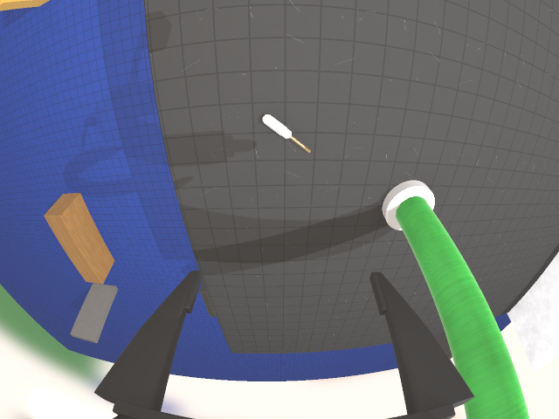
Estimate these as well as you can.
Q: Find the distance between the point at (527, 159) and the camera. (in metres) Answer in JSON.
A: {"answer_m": 0.340}
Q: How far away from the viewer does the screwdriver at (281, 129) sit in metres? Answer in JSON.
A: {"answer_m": 0.312}
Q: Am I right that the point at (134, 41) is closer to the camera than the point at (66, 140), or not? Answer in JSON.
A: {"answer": true}
